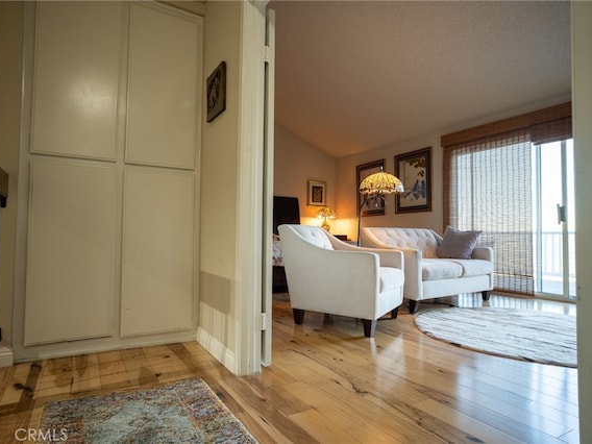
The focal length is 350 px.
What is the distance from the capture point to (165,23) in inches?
91.5

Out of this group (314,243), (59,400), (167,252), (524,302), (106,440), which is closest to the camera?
(106,440)

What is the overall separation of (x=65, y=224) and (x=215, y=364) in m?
1.17

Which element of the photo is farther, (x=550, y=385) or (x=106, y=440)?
(x=550, y=385)

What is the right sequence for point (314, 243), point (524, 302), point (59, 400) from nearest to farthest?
1. point (59, 400)
2. point (314, 243)
3. point (524, 302)

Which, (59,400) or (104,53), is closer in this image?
(59,400)

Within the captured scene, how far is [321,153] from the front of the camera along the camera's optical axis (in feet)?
23.0

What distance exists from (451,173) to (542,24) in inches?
85.5

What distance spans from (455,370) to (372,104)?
13.2 ft

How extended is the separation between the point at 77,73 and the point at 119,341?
5.32 feet

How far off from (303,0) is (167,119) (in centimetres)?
222

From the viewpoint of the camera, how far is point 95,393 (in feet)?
4.88

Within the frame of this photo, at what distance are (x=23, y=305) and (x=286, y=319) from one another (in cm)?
177

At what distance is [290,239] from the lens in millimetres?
2716

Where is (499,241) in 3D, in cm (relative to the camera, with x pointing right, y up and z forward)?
(261, -25, 440)

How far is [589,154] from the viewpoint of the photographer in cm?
53

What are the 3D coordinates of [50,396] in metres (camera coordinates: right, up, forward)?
(-1.03, -0.73, 1.46)

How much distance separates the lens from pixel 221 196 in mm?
2013

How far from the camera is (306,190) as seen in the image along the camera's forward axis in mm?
6771

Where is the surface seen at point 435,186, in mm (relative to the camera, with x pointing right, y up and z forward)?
(2089, 539, 5159)

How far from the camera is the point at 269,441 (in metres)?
1.12

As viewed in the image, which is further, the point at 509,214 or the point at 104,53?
the point at 509,214

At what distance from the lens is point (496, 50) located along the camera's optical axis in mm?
3449
